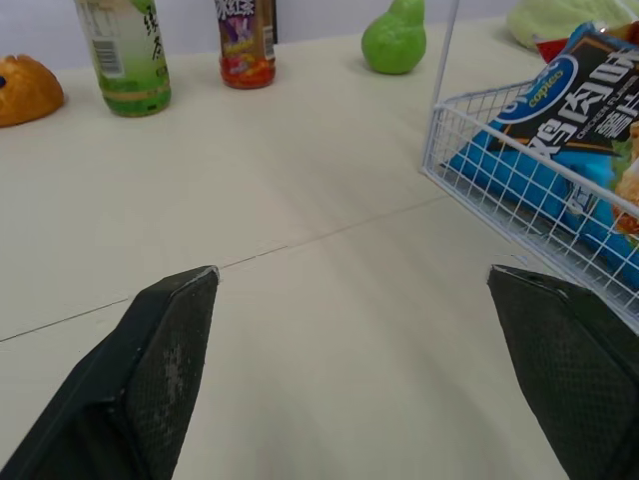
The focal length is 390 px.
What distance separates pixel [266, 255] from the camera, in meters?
Approx. 0.234 m.
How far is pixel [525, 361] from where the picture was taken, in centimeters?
Approx. 8.5 cm.
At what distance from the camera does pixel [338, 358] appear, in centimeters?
Approx. 18.3 cm.
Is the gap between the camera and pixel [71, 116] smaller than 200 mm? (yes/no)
No.
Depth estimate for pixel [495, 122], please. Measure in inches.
Approx. 10.0 in.
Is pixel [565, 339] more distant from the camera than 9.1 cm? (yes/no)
No.
